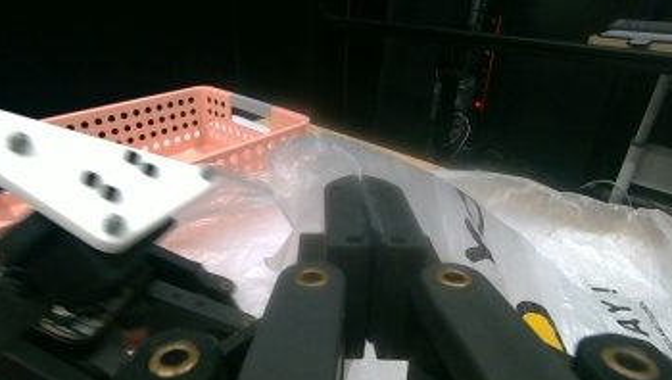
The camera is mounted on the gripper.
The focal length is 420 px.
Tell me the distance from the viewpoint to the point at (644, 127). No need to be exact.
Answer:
136 cm
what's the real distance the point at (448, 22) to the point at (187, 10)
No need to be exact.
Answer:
102 cm
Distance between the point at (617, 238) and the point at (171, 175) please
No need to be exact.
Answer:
33 cm
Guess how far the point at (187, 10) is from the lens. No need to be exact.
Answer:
124 cm
